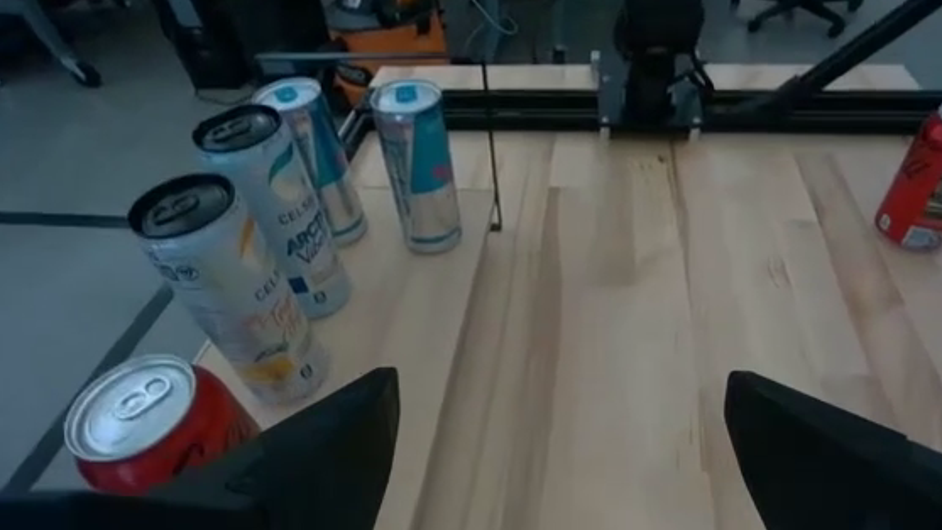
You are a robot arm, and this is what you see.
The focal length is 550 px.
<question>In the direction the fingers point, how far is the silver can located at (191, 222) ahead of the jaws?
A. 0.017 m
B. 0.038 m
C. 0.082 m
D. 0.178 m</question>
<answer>D</answer>
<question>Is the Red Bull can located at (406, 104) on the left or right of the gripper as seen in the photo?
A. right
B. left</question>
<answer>B</answer>
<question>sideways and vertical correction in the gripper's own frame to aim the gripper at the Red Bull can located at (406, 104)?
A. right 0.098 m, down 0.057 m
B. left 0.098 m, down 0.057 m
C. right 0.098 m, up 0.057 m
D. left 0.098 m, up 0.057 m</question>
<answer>D</answer>
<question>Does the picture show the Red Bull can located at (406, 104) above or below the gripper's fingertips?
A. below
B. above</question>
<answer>B</answer>
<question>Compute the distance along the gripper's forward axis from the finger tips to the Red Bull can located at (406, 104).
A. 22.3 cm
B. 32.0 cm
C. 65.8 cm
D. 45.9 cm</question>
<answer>B</answer>
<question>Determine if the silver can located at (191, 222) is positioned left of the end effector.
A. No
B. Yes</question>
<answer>B</answer>
